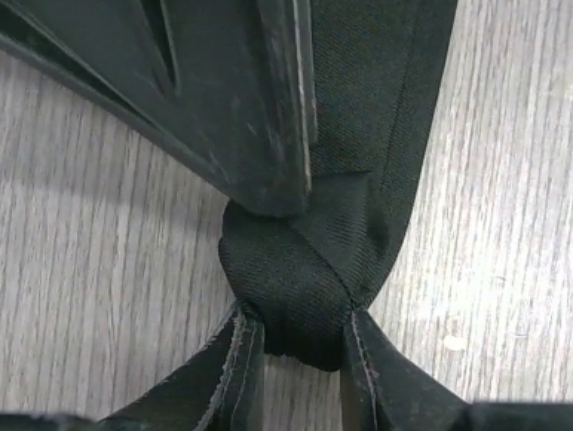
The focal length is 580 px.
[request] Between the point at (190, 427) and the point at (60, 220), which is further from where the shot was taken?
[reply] point at (60, 220)
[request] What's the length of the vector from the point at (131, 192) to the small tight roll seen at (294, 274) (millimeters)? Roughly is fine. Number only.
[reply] 51
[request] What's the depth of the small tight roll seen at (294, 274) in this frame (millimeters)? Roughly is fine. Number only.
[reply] 140
